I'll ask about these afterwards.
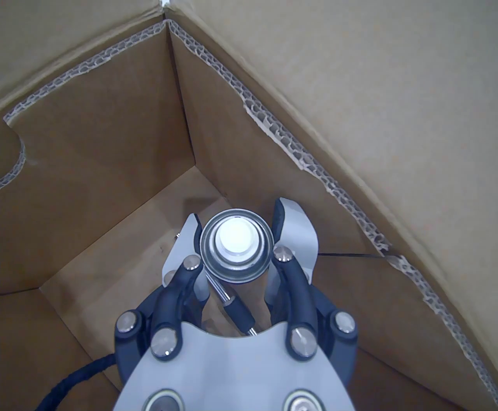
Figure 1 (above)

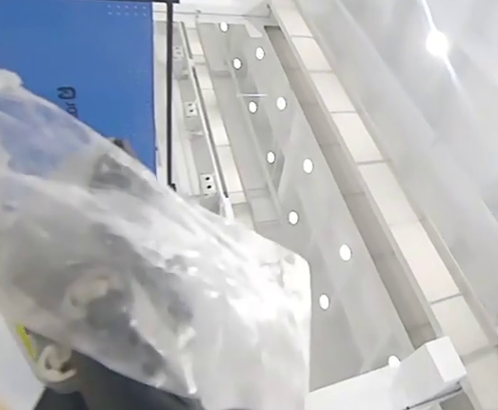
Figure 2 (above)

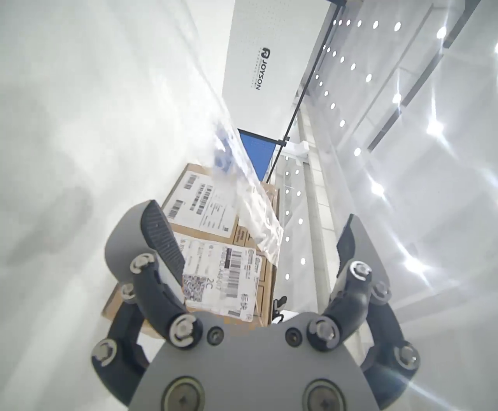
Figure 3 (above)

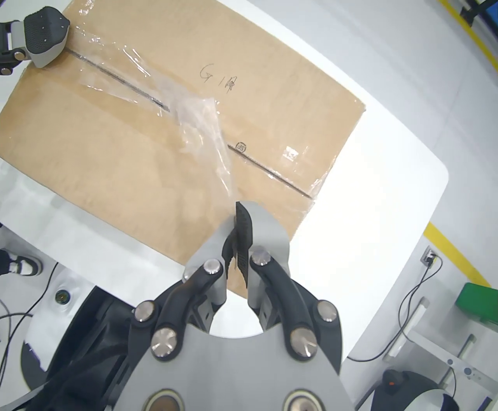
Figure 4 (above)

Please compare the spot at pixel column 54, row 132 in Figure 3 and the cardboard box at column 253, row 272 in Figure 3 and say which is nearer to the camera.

spot at pixel column 54, row 132 in Figure 3

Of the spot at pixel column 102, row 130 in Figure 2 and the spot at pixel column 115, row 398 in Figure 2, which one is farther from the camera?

spot at pixel column 102, row 130 in Figure 2

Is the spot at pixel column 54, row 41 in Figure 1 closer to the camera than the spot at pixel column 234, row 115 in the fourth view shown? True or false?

True

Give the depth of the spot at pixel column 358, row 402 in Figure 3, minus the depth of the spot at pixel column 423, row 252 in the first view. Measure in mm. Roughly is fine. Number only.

-30

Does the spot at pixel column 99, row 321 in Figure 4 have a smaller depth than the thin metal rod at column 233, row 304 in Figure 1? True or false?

False

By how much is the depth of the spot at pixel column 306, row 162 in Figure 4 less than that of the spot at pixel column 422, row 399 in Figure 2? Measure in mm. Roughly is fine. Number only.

4178

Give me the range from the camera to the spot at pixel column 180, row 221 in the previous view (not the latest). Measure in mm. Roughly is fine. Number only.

242

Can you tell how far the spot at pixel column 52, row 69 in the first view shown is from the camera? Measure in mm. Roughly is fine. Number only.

77

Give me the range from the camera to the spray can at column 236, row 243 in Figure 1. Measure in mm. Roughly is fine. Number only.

100

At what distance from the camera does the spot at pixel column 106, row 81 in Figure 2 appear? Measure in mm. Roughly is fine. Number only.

2591

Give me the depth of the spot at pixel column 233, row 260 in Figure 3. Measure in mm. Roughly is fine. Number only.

227

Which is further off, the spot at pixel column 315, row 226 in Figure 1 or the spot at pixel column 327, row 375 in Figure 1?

spot at pixel column 315, row 226 in Figure 1

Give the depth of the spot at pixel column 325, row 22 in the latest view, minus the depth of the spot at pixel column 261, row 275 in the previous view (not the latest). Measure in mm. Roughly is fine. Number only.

797

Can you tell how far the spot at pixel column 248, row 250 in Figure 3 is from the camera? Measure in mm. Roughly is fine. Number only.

240

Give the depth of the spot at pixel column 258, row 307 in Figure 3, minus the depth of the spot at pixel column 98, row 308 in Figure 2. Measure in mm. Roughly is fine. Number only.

116

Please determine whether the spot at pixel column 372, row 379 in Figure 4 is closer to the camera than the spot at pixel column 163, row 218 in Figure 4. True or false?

False

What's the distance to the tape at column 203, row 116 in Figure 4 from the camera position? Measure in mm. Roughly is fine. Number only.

177

